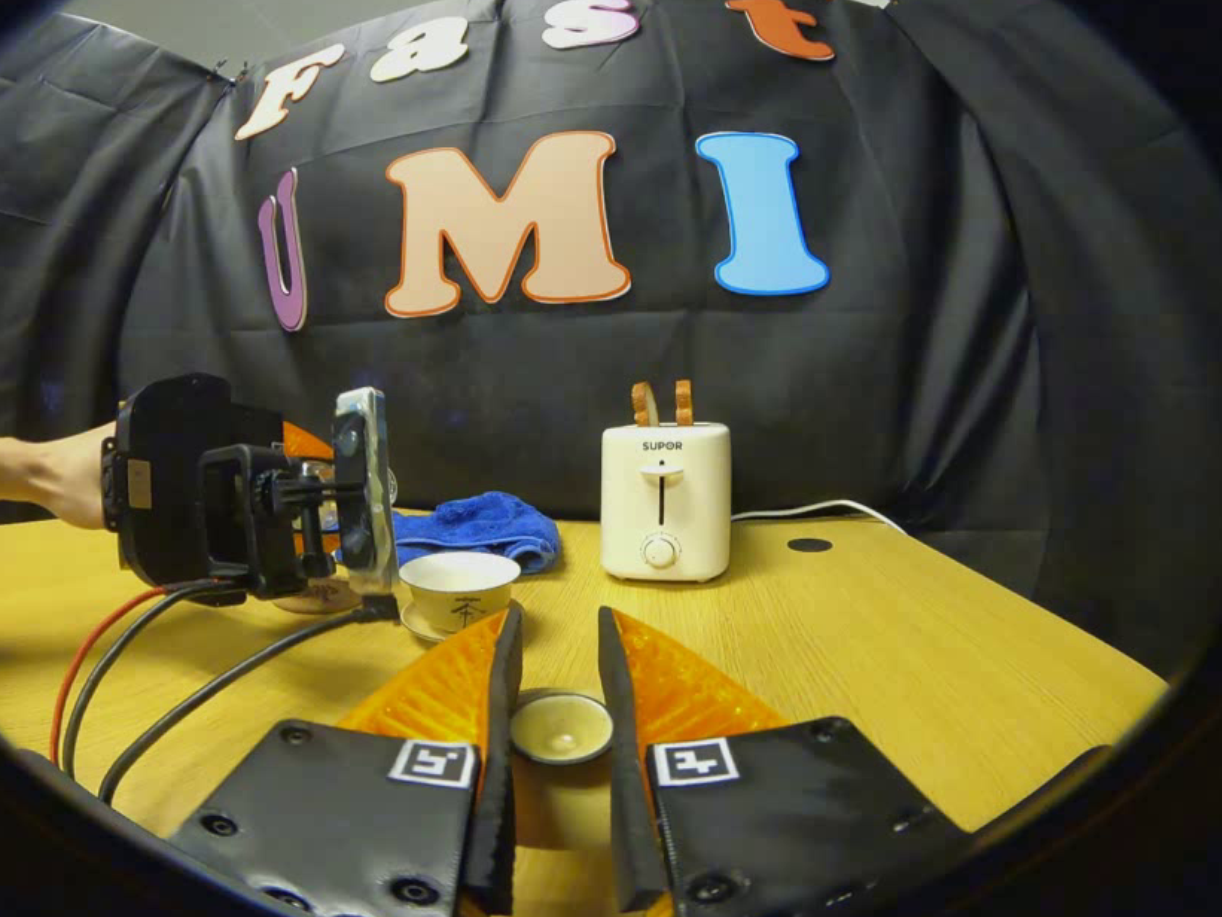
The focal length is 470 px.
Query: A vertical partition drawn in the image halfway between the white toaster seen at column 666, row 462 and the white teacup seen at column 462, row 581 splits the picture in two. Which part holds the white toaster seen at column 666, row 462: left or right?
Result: Right.
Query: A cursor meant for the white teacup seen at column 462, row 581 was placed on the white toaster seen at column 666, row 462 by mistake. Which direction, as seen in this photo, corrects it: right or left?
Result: Left.
